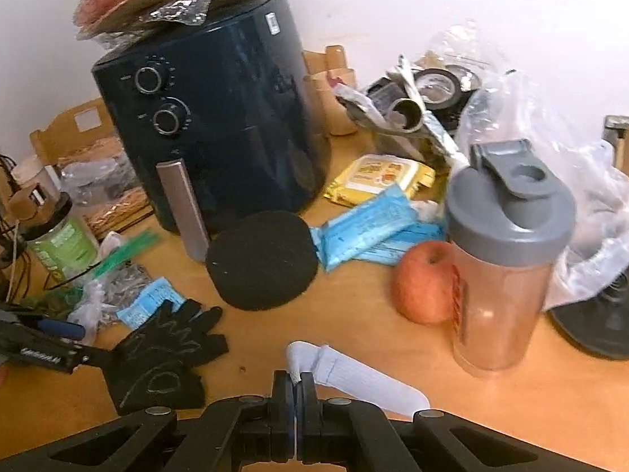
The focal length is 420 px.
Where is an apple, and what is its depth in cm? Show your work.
Location: (421, 278)
Edges: (420, 243), (422, 324)
Size in pixels = √((422 - 420)² + (324 - 243)²) = 81 px
Real size ≈ 7.6 cm
Depth = focal length · real size / size in pixels = 420 · 7.6 / 81 = 39.4 cm
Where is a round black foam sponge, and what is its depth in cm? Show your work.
Location: (262, 263)
Edges: (214, 286), (311, 238)
Size in pixels = √((311 - 214)² + (286 - 238)²) = 108 px
Real size ≈ 11.8 cm
Depth = focal length · real size / size in pixels = 420 · 11.8 / 108 = 45.9 cm
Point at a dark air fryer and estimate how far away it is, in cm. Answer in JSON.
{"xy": [215, 95], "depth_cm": 42.6}
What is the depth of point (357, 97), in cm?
46.2
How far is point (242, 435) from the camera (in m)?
0.091
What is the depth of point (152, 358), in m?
0.421
